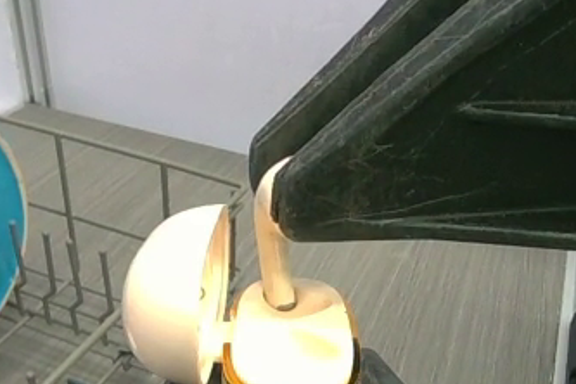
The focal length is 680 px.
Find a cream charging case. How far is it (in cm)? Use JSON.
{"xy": [289, 360], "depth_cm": 10.9}
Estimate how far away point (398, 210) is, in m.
0.124
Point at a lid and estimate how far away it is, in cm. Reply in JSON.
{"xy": [177, 277], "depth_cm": 9.9}
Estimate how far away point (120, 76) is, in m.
0.887
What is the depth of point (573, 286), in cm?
65.6
